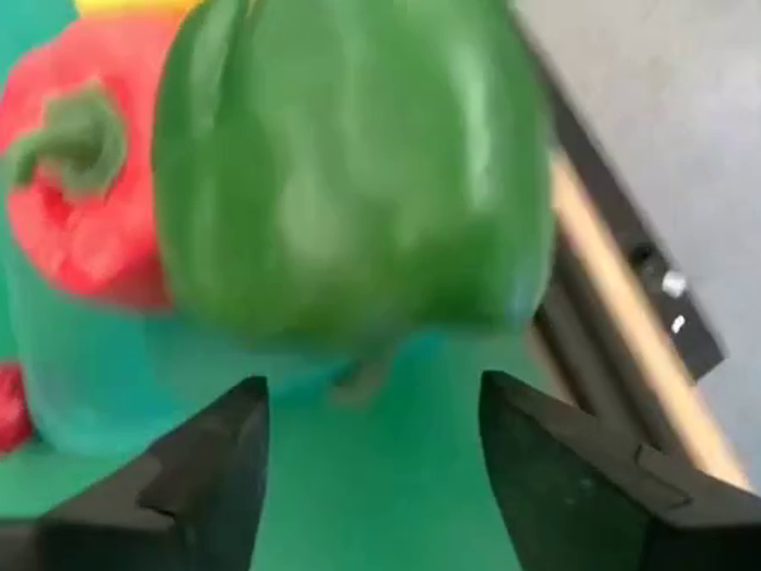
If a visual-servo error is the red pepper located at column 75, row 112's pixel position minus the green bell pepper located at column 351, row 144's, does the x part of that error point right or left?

left

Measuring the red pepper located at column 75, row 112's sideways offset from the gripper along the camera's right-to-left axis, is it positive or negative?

positive

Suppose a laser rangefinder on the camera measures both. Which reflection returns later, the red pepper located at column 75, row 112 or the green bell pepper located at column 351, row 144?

the red pepper

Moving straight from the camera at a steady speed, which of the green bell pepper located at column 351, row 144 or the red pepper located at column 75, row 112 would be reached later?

the red pepper

